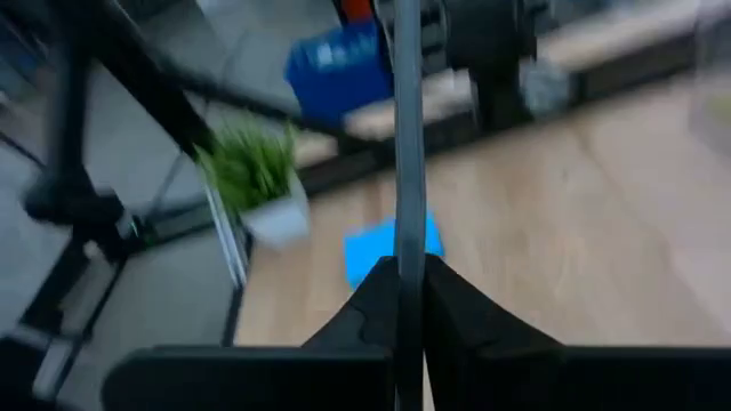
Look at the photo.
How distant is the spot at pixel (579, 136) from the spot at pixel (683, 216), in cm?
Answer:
around 13.8 centimeters
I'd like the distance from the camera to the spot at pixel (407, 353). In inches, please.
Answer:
around 3.2 inches
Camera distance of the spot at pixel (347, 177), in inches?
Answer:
around 19.5 inches
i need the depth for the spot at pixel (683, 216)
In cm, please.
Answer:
around 31.2 centimeters
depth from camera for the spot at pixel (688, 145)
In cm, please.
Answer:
around 35.4 centimeters
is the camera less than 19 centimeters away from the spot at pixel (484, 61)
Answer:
no
